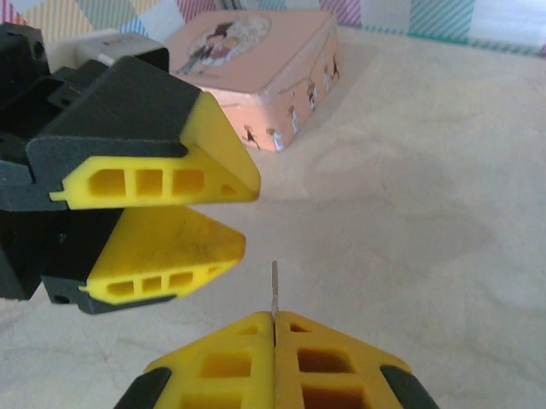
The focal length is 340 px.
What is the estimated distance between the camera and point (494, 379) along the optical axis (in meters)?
0.218

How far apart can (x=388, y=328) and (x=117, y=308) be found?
20.0 cm

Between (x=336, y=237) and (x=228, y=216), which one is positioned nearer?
(x=336, y=237)

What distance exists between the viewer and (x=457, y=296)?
0.255 metres

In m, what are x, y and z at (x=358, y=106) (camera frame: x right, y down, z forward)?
(0.113, -0.124, 0.420)

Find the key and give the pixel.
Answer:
(275,288)

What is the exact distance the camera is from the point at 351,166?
36.3 cm

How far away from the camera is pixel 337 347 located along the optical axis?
7.1 cm

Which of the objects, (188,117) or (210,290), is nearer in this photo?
(188,117)

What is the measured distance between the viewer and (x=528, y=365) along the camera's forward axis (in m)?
0.218

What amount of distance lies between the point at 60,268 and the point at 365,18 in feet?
1.924

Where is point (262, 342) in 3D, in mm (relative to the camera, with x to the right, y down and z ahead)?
(-1, 30, 73)

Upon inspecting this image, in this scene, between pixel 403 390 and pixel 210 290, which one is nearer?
pixel 403 390

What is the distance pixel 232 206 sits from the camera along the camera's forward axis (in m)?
0.375

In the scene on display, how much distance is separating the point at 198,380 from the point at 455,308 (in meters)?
0.248

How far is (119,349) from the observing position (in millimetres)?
305

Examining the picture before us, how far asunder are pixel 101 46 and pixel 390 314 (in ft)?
0.848

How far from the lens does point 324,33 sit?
0.404 meters
